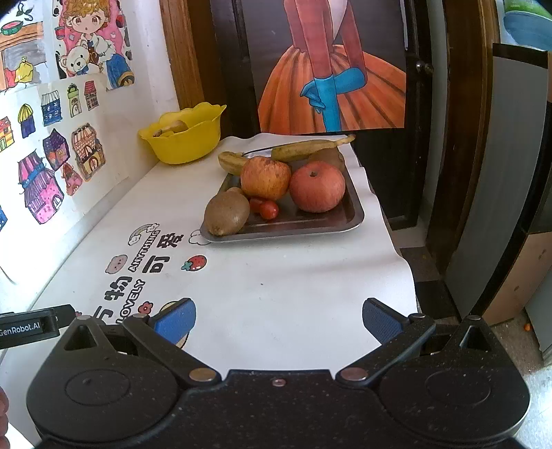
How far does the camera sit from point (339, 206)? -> 34.1 cm.
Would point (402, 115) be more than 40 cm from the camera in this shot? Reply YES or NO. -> YES.
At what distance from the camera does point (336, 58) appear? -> 74.7 cm.
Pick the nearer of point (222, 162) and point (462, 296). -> Point (222, 162).
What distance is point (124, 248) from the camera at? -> 33.6 cm.
